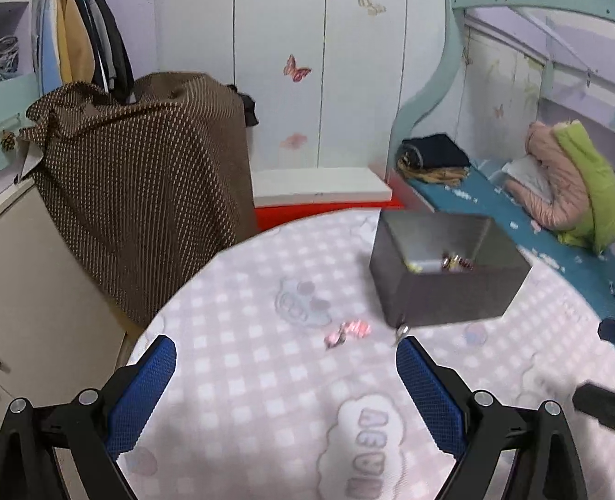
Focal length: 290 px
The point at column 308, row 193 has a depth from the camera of 1.14m.
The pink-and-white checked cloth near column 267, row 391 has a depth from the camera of 0.19m.
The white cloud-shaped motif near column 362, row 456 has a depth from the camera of 0.15m.
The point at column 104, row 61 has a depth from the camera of 0.66m.
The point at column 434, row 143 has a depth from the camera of 1.20m.
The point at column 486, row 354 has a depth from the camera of 0.21m.
